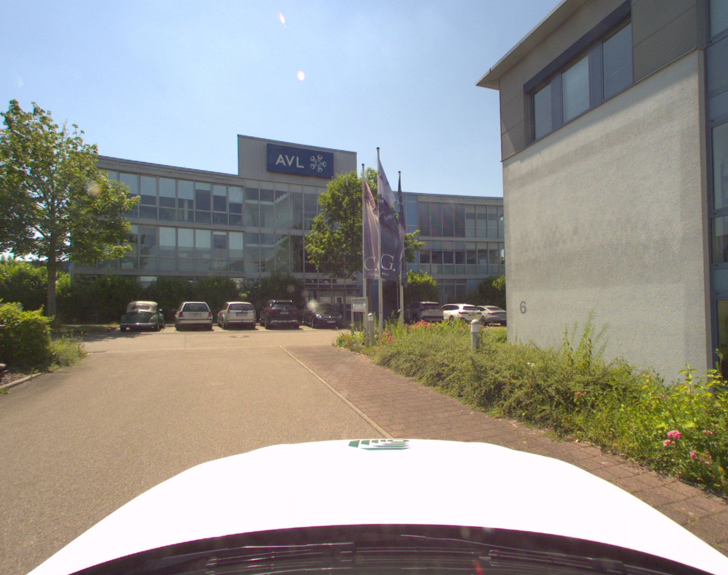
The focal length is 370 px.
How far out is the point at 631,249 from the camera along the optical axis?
8.19m

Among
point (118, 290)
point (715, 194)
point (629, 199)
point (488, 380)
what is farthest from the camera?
point (118, 290)

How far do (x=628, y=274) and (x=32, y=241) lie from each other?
2152 cm

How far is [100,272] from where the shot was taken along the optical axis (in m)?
25.5

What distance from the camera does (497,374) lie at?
5339mm

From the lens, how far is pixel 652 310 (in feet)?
25.4

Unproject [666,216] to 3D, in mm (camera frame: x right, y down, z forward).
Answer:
(6208, -1422, 7475)

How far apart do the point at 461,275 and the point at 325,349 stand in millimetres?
26047

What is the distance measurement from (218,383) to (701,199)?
9.75m

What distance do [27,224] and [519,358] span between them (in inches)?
872

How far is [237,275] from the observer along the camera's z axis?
29.5 metres

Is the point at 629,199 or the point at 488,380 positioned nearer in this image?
the point at 488,380

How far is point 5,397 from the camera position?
6.17m

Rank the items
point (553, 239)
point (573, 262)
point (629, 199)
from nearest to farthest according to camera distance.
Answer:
point (629, 199)
point (573, 262)
point (553, 239)

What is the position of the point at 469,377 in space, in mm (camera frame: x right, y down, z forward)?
(1681, 1426, 5826)

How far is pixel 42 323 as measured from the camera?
8491 mm

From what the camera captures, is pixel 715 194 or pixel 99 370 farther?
pixel 99 370

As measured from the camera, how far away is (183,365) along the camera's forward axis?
8.92m

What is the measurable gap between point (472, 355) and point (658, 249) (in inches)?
198

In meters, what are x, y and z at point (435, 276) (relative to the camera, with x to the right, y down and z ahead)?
(6.79, -1.04, 35.11)

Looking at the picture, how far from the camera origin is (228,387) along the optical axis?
22.0ft

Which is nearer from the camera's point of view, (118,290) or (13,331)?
(13,331)

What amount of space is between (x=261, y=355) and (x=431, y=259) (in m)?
26.6
